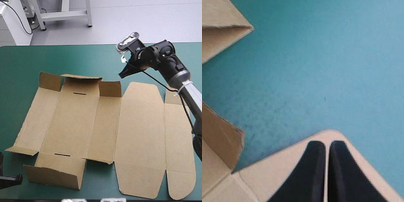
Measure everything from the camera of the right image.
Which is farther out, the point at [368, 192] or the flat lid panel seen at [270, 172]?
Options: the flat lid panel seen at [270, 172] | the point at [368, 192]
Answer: the flat lid panel seen at [270, 172]
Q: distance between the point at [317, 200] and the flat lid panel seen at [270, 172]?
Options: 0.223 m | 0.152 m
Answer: 0.223 m
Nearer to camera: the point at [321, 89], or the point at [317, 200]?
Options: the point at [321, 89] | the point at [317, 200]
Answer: the point at [317, 200]
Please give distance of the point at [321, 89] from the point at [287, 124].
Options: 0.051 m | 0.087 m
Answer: 0.051 m
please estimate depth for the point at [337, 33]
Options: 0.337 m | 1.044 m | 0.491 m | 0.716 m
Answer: 0.337 m
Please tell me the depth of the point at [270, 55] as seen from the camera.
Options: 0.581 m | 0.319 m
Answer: 0.319 m
